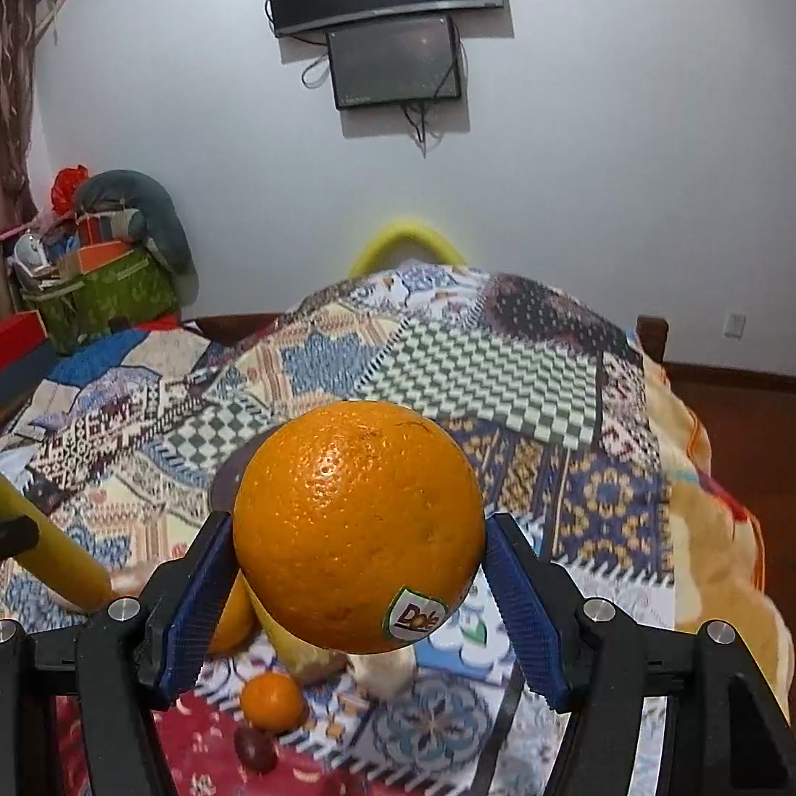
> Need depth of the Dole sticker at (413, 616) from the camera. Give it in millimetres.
91 mm.
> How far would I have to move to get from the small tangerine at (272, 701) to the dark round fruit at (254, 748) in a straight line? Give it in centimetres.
Straight line: 2.8 cm.
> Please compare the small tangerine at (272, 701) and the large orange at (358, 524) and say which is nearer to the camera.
The large orange, I think.
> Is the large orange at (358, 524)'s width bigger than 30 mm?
yes
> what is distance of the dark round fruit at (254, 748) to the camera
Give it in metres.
0.171 m.
